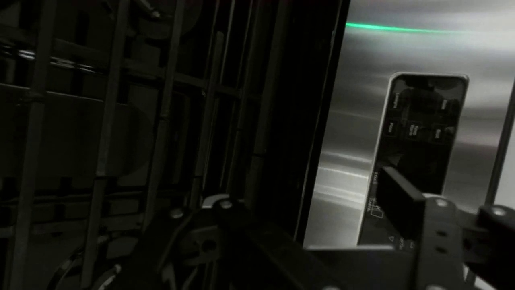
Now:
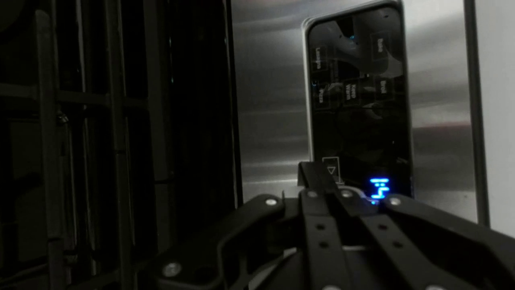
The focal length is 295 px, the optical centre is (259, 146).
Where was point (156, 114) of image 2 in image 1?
[264, 107]
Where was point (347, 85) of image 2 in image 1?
[412, 125]
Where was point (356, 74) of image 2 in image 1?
[420, 119]
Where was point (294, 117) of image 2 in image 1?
[367, 137]
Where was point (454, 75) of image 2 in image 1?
[489, 140]
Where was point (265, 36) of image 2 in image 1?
[361, 74]
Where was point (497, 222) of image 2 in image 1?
hidden
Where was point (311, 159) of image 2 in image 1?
[372, 168]
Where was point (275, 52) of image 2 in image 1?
[366, 88]
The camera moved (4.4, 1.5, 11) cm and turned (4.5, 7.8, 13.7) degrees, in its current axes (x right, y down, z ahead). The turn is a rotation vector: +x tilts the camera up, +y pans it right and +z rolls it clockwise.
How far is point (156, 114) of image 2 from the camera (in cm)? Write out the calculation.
Same point in image 1: (264, 107)
Lens distortion: small
Corrected for the turn = (264, 107) rotated by (-4.5, -7.8, -13.7) degrees = (217, 135)
Parallax in x = 217 - 156 = 61 px
Pixels from centre = 217 - 259 = -42 px
Depth = (focal length * move right - pixels from centre * move ahead) / parallax = (295 * 4.4 - (-42) * 11) / 61 = (1298 - (-462)) / 61 = 1760 / 61 = 28.9 cm
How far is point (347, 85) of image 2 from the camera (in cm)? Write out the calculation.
Same point in image 1: (412, 125)
Lens distortion: small
Corrected for the turn = (412, 125) rotated by (-4.5, -7.8, -13.7) degrees = (358, 120)
Parallax in y = 120 - 85 = 35 px
Pixels from centre = 120 - 146 = -26 px
Depth = (focal length * move down - pixels from centre * move ahead) / parallax = (295 * 1.5 - (-26) * 11) / 35 = (442.5 - (-286)) / 35 = 728.5 / 35 = 20.8 cm
